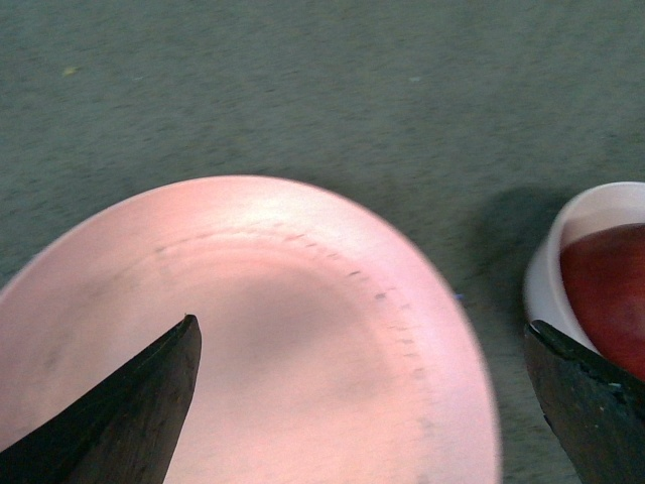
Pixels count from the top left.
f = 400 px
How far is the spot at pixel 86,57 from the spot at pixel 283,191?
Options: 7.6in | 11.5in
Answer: 7.6in
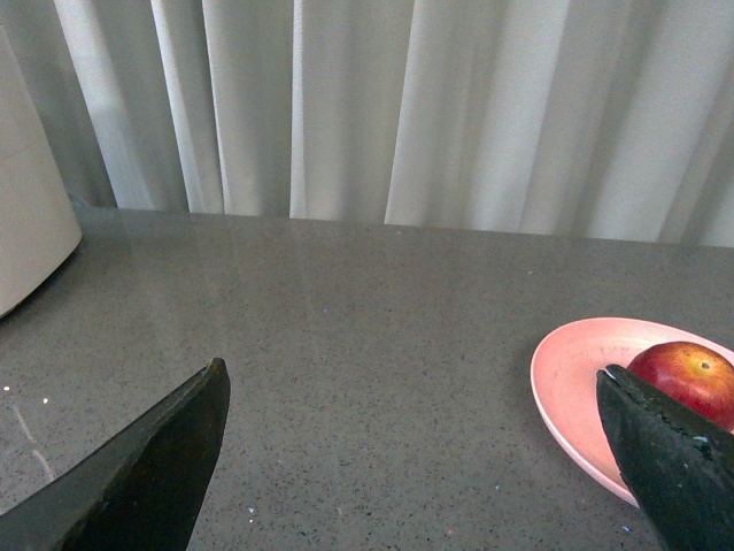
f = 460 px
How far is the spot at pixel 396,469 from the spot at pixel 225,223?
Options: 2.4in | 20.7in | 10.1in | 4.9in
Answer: 20.7in
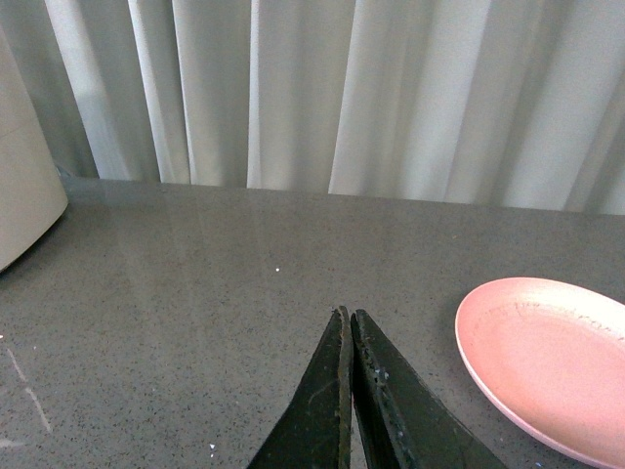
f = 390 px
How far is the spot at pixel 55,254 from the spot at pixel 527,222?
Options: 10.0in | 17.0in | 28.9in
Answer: 28.9in
